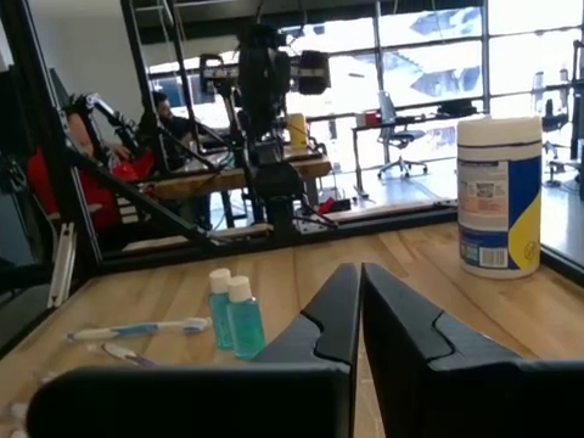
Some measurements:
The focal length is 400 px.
How far left or right of the fingertips is the white cap at x=220, y=275?
1. right by 13 cm
2. left by 13 cm
2
left shift needed to align gripper with the white-capped blue bottle at x=245, y=305?
1. Yes
2. No
1
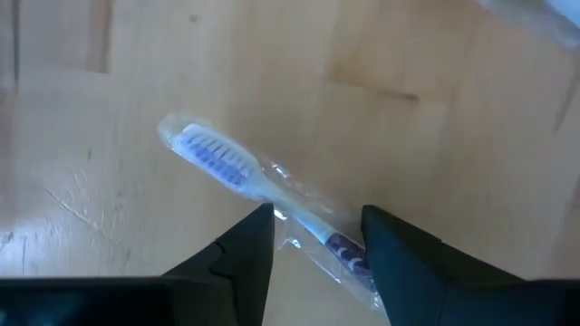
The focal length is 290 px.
How far left or right of the fingertips is the blue-bristled toothbrush at x=218, y=155?
1. right by 4 cm
2. left by 4 cm
2
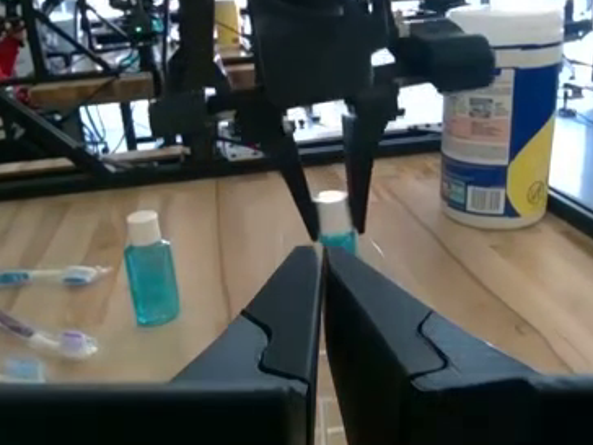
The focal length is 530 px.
How far left or right of the fingertips is the white cap at x=333, y=201?
1. left by 2 cm
2. right by 2 cm
2
